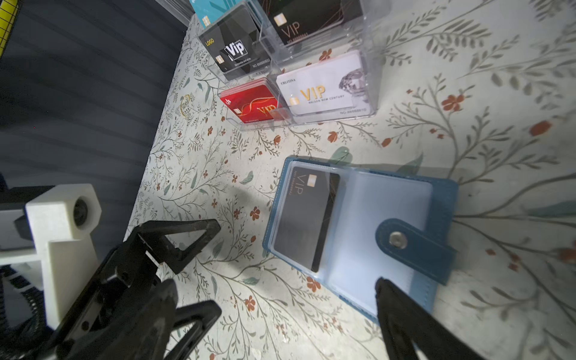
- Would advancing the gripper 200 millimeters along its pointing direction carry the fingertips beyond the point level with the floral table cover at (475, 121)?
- Yes.
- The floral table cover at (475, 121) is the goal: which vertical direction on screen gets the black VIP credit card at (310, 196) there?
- Up.
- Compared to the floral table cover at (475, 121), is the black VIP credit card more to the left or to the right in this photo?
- Left.
